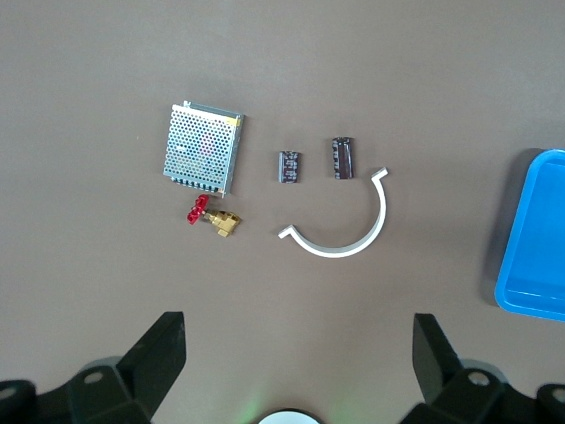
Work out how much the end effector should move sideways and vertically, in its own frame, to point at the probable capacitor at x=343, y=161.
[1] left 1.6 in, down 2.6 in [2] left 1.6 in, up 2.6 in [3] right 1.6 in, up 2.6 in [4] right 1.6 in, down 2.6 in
3
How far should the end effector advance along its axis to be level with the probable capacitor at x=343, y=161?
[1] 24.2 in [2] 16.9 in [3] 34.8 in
2
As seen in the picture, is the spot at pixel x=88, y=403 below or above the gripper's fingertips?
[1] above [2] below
2
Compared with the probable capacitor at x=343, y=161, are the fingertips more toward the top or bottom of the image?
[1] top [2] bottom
2
